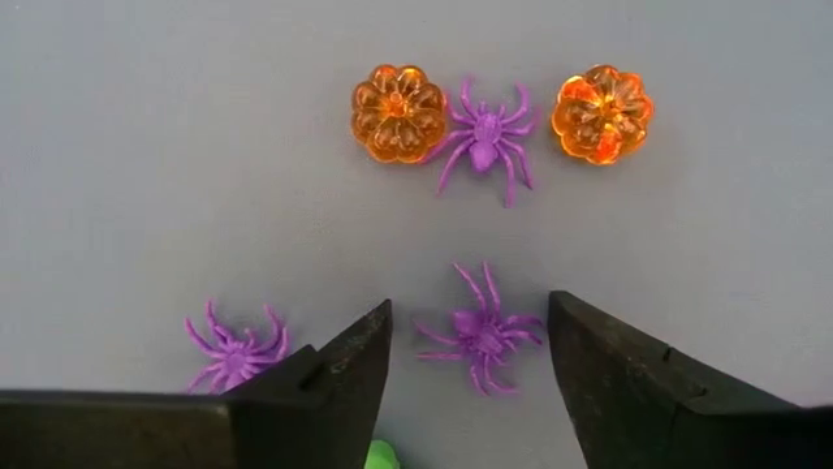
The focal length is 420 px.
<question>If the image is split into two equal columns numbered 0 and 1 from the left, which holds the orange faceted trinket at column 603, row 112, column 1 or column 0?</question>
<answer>Column 1.</answer>
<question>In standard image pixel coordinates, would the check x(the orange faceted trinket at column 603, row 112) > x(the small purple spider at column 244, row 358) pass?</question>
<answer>Yes.</answer>
